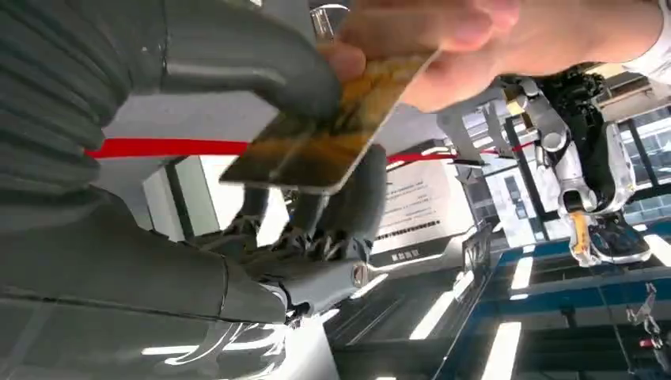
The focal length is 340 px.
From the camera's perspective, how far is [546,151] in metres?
1.511

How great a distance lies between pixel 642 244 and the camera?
5.230 ft

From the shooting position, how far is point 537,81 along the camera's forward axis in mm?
1634

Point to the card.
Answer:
(328, 147)
